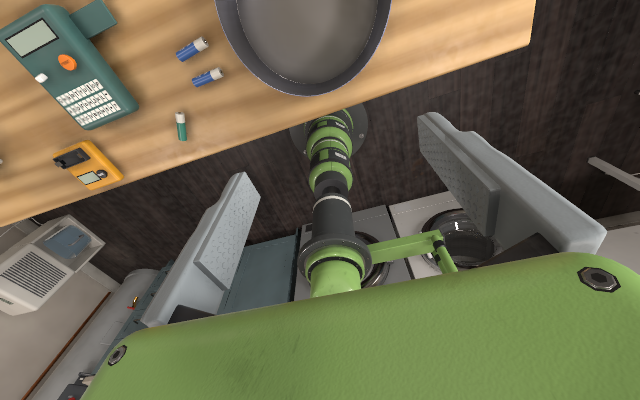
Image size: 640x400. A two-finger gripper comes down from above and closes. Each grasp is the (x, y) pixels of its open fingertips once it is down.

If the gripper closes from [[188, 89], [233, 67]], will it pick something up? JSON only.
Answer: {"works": true}

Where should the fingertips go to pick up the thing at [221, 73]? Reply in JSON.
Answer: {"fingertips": [[201, 64], [215, 89]]}

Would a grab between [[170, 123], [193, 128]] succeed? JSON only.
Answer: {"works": true}

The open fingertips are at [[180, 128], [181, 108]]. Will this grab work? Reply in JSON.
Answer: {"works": false, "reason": "finger_hits_object"}

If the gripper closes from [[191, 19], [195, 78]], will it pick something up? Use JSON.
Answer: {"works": false, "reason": "blocked"}

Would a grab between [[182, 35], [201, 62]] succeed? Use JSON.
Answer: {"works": true}

